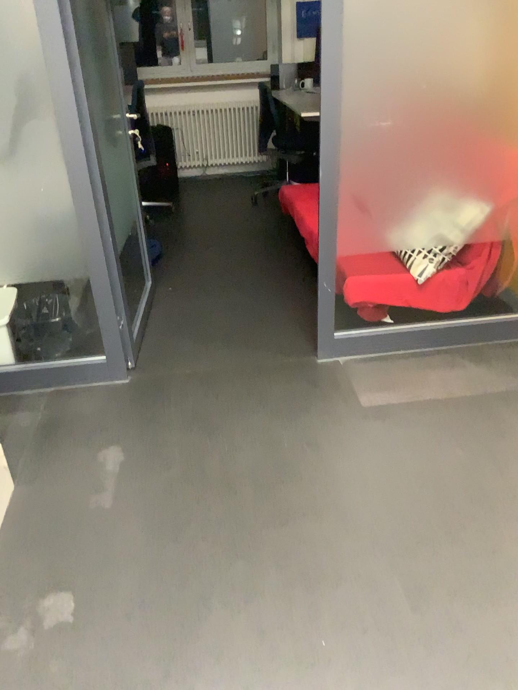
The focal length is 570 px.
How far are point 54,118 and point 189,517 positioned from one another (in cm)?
150

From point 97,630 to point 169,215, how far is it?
3835mm

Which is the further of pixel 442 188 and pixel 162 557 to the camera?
pixel 442 188

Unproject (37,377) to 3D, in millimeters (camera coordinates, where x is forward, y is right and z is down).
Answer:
(2570, -987, 179)

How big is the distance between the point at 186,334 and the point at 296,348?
0.60 metres

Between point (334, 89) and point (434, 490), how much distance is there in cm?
152

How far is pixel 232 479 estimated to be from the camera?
2.05 m

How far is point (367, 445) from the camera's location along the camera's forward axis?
218 centimetres

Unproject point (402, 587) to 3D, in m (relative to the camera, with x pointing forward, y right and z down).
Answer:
(1.62, 0.41, 0.71)

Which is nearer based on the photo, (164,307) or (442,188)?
(442,188)

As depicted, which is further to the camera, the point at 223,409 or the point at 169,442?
the point at 223,409

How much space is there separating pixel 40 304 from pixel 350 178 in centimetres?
147

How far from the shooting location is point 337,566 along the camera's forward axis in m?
1.70

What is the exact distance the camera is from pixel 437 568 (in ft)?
5.48

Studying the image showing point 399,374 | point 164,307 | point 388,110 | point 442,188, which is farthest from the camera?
point 164,307

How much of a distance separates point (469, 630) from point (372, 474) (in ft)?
2.03

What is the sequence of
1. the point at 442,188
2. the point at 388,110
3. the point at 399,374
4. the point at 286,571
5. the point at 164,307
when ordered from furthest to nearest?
the point at 164,307
the point at 399,374
the point at 442,188
the point at 388,110
the point at 286,571

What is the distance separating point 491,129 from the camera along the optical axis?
2.34 metres

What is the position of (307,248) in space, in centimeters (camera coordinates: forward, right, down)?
(349, 30, -55)

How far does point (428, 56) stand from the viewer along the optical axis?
84.9 inches

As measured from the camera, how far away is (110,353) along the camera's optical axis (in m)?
2.54

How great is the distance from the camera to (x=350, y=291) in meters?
2.70

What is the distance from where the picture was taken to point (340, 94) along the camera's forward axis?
7.19ft
